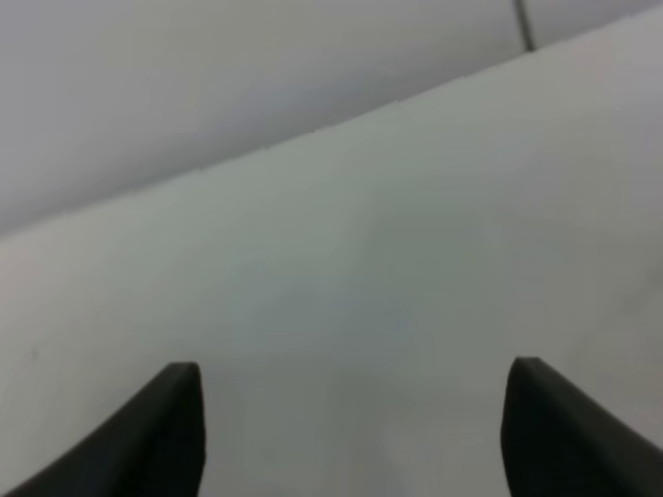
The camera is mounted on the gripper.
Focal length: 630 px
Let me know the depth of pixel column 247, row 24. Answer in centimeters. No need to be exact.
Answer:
42
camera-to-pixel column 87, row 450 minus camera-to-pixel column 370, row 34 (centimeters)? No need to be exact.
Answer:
-32
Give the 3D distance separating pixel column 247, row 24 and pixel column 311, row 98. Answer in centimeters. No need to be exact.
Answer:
6
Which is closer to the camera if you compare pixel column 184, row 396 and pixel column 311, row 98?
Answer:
pixel column 184, row 396
